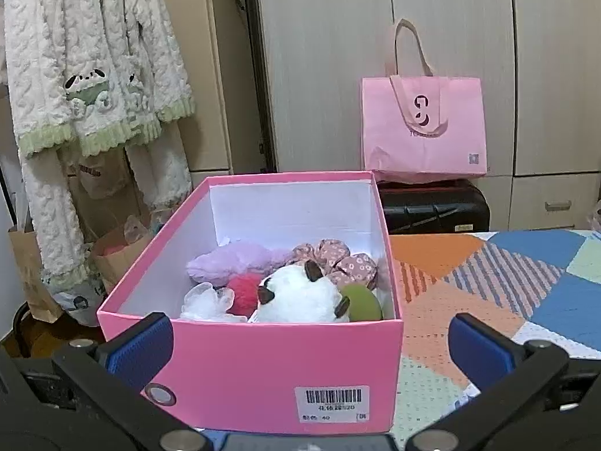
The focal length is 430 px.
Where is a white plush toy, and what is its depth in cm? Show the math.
Location: (296, 293)
Endpoints: (257, 291), (339, 291)
Apparent span = 339 - 257 = 82 px
True span ≈ 6.5 cm
Depth = focal length × true span / apparent span = 430 × 6.5 / 82 = 34.1 cm
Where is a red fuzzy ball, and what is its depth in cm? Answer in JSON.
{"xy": [245, 286], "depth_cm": 42.0}
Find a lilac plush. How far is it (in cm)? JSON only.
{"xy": [242, 257], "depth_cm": 46.7}
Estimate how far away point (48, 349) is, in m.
1.32
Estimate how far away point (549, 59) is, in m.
1.04
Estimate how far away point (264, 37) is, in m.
1.08
